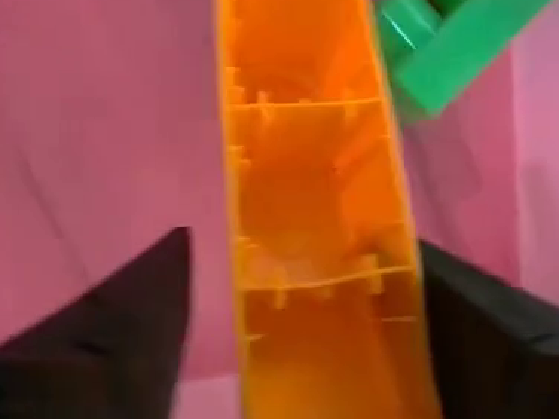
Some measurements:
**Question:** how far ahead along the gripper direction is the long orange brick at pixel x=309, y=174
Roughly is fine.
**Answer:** 8 millimeters

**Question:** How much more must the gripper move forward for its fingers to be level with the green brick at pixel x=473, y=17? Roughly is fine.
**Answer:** 64 millimeters

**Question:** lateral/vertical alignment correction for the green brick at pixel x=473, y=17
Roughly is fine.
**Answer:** 61 millimeters to the right / 47 millimeters up

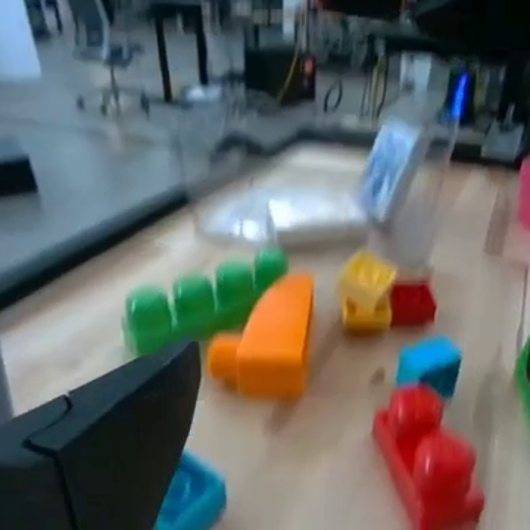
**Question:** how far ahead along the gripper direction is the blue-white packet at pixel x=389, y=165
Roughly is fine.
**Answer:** 400 millimeters

